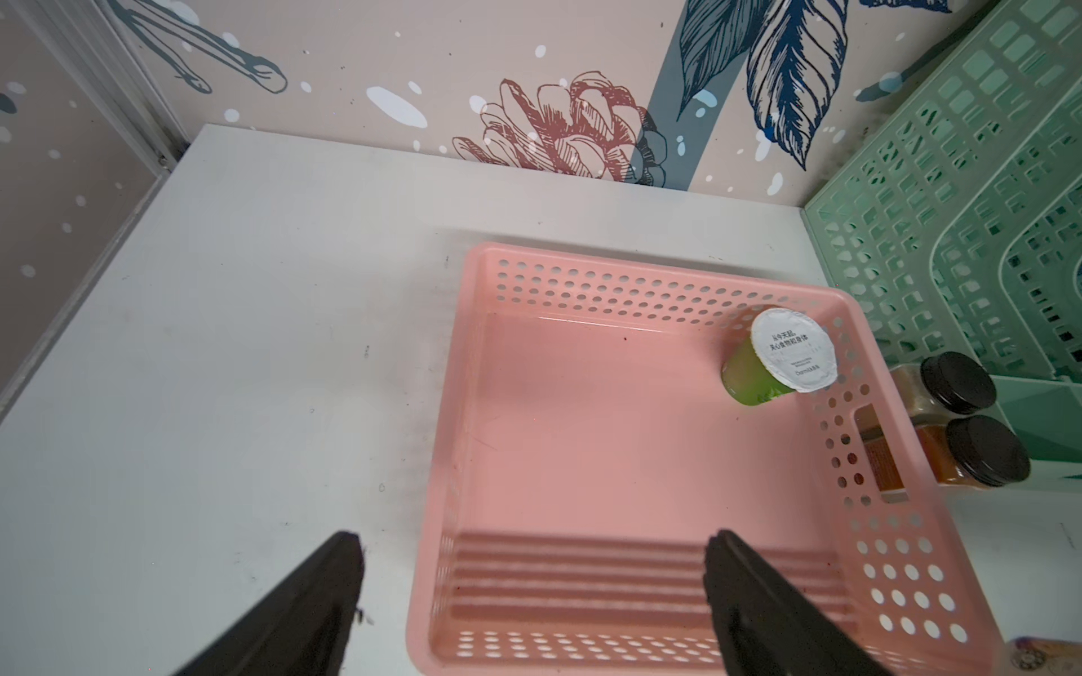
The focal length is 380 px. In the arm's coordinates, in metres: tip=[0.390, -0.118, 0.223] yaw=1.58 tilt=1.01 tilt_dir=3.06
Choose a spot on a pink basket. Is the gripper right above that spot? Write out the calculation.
Pink basket: pixel (599, 458)
Where the gripper would land: (492, 562)
Offset right in the image ≈ 0.085 m
Offset up in the image ≈ 0.070 m
Image right, in the arm's axes = (cos(yaw), sin(yaw)) = (cos(1.58), sin(1.58)) = (-0.009, 1.000)
Image up, in the arm's axes = (-sin(yaw), cos(yaw)) = (-1.000, -0.009)
Move = offset right * image right + offset up * image up = 0.085 * (-0.009, 1.000) + 0.070 * (-1.000, -0.009) = (-0.071, 0.084) m
Target = tip + move = (0.390, -0.118) + (-0.071, 0.084) = (0.319, -0.034) m
Distance to move = sqrt((-0.071)^2 + 0.084^2) = 0.110 m
Lined up (within 0.02 m)? 0.110 >= 0.02, so no
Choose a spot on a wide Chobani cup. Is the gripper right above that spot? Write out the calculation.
Wide Chobani cup: pixel (783, 360)
Where the gripper would land: (492, 562)
Offset right in the image ≈ 0.222 m
Offset up in the image ≈ 0.131 m
Image right, in the arm's axes = (cos(yaw), sin(yaw)) = (cos(1.58), sin(1.58)) = (-0.009, 1.000)
Image up, in the arm's axes = (-sin(yaw), cos(yaw)) = (-1.000, -0.009)
Move = offset right * image right + offset up * image up = 0.222 * (-0.009, 1.000) + 0.131 * (-1.000, -0.009) = (-0.133, 0.221) m
Target = tip + move = (0.390, -0.118) + (-0.133, 0.221) = (0.257, 0.103) m
Distance to move = sqrt((-0.133)^2 + 0.221^2) = 0.258 m
Lined up (within 0.02 m)? 0.258 >= 0.02, so no
